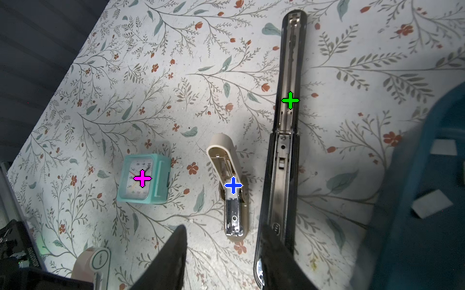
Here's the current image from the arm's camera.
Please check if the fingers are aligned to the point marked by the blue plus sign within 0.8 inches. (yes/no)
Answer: no
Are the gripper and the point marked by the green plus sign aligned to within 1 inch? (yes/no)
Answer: no
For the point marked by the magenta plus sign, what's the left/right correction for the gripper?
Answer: 4.2 inches to the left
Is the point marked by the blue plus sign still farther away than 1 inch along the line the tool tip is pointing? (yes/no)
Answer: yes
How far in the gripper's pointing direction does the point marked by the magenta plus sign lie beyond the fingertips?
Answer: 4.6 inches
